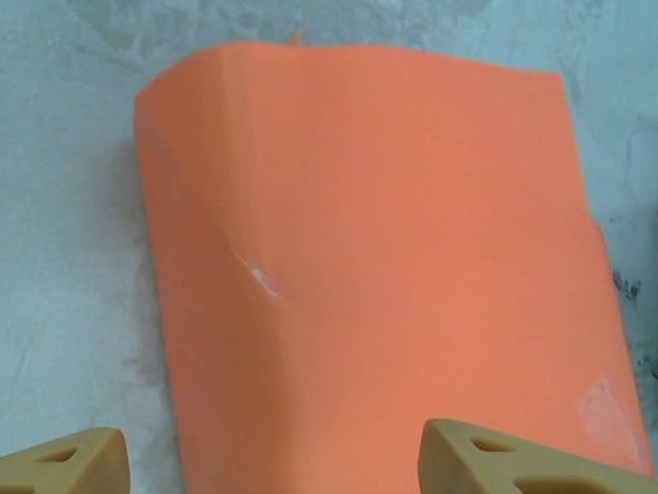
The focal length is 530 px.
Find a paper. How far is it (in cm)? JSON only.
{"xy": [380, 283], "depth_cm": 14.5}
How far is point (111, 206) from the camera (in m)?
0.185
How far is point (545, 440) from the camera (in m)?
0.162
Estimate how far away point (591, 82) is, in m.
0.342
